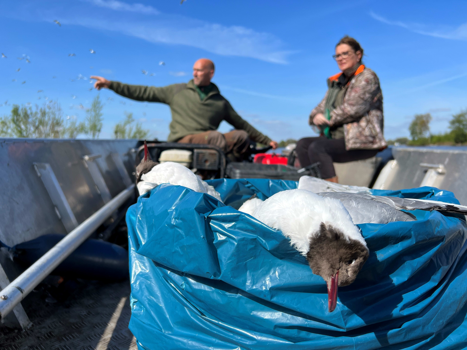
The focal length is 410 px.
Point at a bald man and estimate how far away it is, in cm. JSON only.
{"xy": [195, 111], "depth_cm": 296.0}
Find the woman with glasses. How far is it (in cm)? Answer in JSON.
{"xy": [345, 115], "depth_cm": 216.3}
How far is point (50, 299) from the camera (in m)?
1.553
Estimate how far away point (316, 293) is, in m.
1.184
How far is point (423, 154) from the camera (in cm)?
236.9
